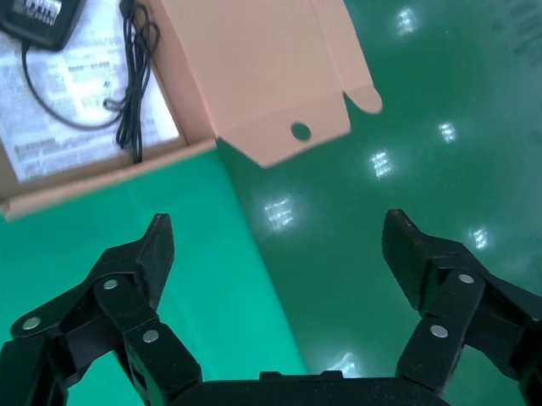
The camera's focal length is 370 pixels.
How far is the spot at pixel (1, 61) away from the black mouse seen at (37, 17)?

4.8 cm

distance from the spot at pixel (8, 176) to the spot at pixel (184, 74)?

roughly 17.2 cm

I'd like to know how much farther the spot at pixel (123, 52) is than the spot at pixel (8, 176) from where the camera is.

Approximately 6.4 cm.

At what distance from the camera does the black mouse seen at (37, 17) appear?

Roughly 29.7 cm from the viewpoint.

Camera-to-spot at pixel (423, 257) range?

Depth: 12.1 cm.

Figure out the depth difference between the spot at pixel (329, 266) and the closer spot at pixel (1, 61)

Something like 18.8 cm.

